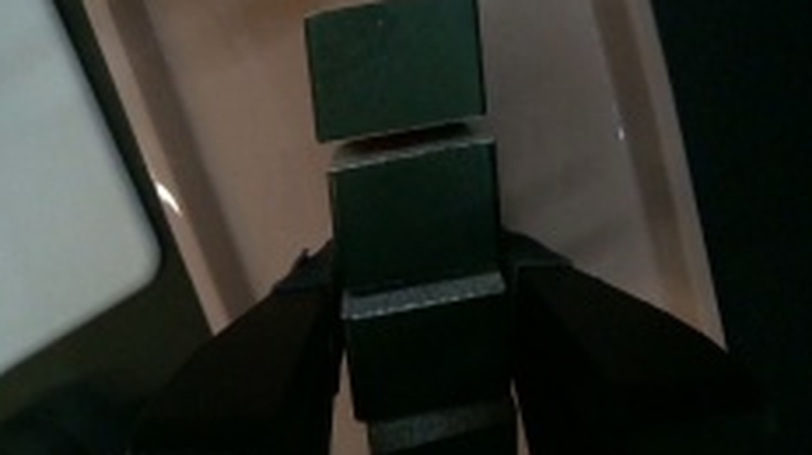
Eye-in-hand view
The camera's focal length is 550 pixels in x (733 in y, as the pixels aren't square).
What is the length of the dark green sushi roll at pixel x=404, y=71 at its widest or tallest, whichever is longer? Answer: My estimate is 3.1 cm.
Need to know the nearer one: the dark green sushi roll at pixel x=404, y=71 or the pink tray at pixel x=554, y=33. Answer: The dark green sushi roll is closest.
